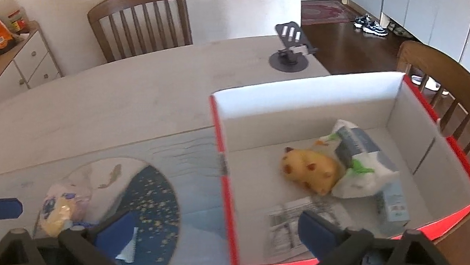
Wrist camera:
**Question:** Suppose a robot must pull the toy, not push it, so it lines up with the image centre. Which side of the toy should the gripper hold, right or left?
1: right 2: left
**Answer:** 2

**Question:** Left or right: which direction should I push the toy to widen its gap from the photo's centre line?
1: right 2: left
**Answer:** 1

